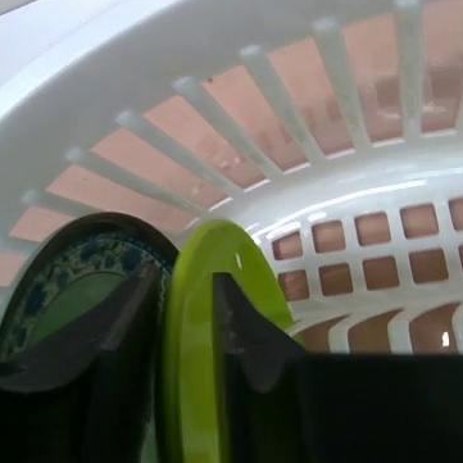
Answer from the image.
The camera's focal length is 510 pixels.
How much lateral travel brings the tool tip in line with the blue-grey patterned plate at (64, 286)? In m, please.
0.047 m left
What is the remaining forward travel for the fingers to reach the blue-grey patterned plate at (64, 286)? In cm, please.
approx. 2.1 cm
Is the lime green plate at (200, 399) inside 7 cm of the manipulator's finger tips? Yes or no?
yes
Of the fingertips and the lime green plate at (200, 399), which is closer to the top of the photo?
the fingertips
